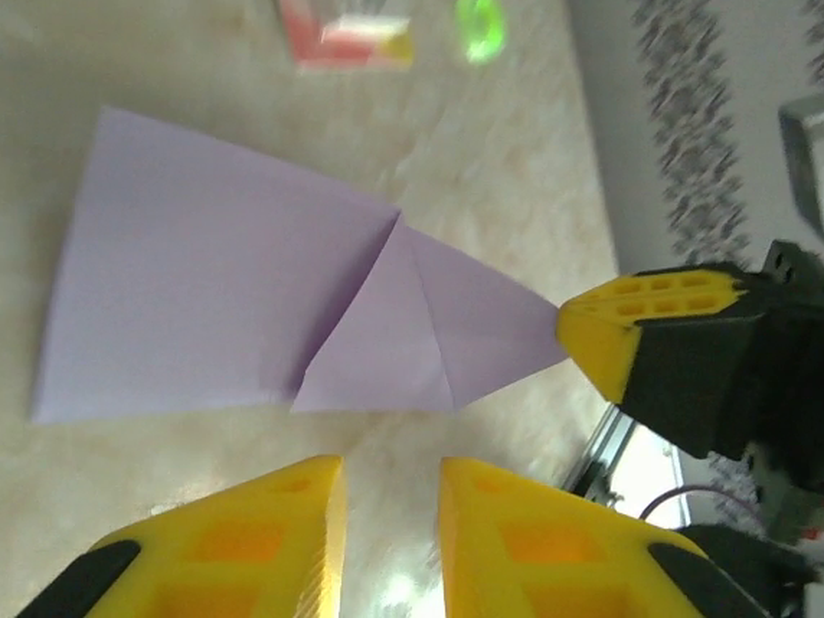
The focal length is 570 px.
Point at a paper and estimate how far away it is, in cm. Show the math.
Pixel: (229, 275)
Endpoints: (62, 261), (515, 381)
Size in the image = √((515 − 62)² + (381 − 261)²) = 469 px
True size ≈ 18.6 cm
Depth = focal length × true size / size in the image = 570 × 18.6 / 469 = 22.6 cm
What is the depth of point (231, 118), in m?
0.23
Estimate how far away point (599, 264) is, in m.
0.54
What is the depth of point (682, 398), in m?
0.20
